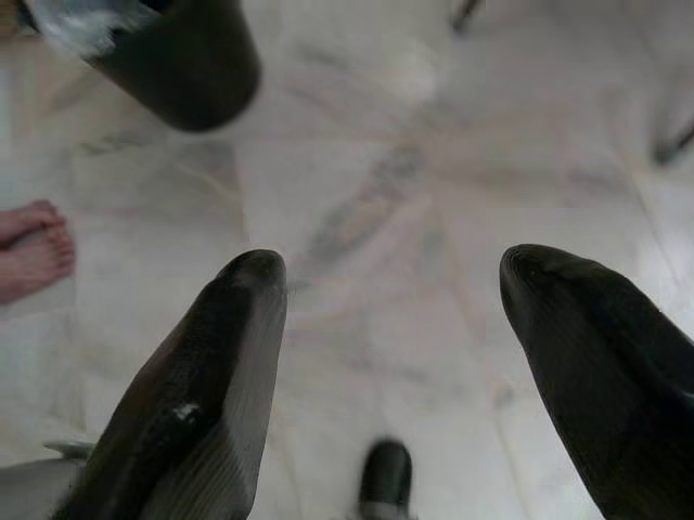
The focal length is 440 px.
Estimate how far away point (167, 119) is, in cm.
82.1
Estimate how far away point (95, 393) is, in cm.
77.7
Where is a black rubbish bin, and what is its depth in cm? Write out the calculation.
Position in the image: (187, 86)
Opposite edges: (139, 100), (248, 30)
Size in pixels = sqrt((248 - 139)**2 + (100 - 30)**2) = 130 px
Actual size ~ 22.5 cm
Depth = focal length * actual size / size in pixels = 440 * 22.5 / 130 = 76.2 cm
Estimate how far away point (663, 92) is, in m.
0.78
